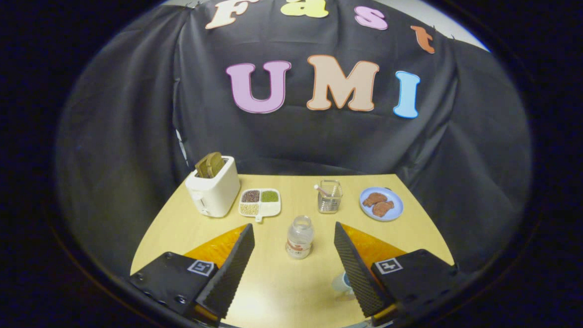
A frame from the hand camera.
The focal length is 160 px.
> Depth of the point at 321,89 minus depth of the point at 281,264?
11.6 inches
> Depth of the point at 162,189 minus depth of the point at 407,76?
4.5 inches
> Depth of the point at 252,113 minus depth of the point at 294,216?
7.6 inches
> how far is it the point at 162,189 to the point at 294,216
30.2 inches
> Let me know the depth of the point at 335,125.
30.0 inches
> Measure how far the point at 281,264 and the point at 321,89 are from each other.
30.9 inches
> The point at 252,113 and the point at 407,76: distance?
34.0 inches
